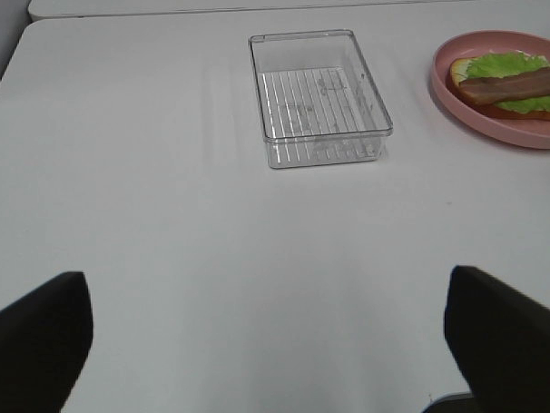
the spot at (168, 331) depth from viewpoint ... 15 inches
the spot at (260, 344) depth value ... 14 inches
range to the spot at (219, 290) ... 16 inches
camera-to-spot at (169, 318) distance ... 15 inches
further back: the spot at (366, 28) or the spot at (544, 231) ... The spot at (366, 28)
camera-to-spot at (373, 119) distance ... 20 inches
